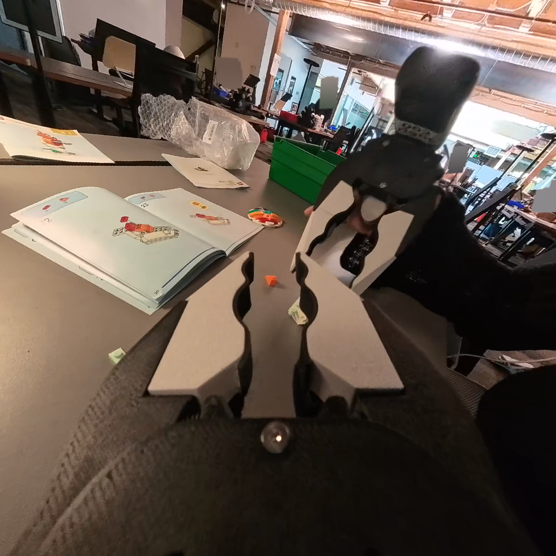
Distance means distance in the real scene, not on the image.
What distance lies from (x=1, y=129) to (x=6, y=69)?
554.6cm

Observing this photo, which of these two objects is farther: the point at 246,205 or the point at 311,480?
the point at 246,205

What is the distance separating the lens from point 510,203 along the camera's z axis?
404.1cm

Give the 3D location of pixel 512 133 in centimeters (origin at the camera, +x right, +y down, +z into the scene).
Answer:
(475.1, -291.9, 471.6)

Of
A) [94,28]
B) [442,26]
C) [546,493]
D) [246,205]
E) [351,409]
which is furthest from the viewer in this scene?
[94,28]

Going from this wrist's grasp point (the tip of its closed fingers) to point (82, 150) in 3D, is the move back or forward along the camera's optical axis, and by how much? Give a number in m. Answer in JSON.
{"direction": "forward", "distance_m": 0.262}

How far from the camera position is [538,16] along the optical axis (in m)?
3.490

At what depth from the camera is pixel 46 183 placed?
0.301 meters

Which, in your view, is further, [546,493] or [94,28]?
[94,28]

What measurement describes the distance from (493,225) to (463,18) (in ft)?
11.762

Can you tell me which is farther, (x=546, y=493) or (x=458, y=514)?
(x=546, y=493)

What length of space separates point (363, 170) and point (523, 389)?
24.7 cm

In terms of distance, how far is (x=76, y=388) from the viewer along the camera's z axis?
14.3cm

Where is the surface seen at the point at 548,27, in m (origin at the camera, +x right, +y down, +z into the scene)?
(4.027, -3.730, 3.475)

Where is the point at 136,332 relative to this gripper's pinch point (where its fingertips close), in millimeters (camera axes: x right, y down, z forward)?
(-111, 58, 31)

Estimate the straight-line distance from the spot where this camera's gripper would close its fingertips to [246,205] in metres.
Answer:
0.326

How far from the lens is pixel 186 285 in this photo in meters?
0.235

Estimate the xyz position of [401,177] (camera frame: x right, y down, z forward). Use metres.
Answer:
(0.112, -0.092, 0.213)

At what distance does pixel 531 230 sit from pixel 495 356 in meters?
2.843

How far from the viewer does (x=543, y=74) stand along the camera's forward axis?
3.829 meters

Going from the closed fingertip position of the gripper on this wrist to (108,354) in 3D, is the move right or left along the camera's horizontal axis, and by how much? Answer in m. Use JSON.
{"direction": "left", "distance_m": 0.117}

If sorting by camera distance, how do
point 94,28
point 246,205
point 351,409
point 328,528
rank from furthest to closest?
point 94,28
point 246,205
point 351,409
point 328,528

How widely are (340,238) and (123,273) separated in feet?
1.212

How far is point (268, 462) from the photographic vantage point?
0.152ft

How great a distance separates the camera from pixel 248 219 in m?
0.407

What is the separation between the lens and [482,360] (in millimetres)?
1682

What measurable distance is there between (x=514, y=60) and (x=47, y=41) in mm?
7049
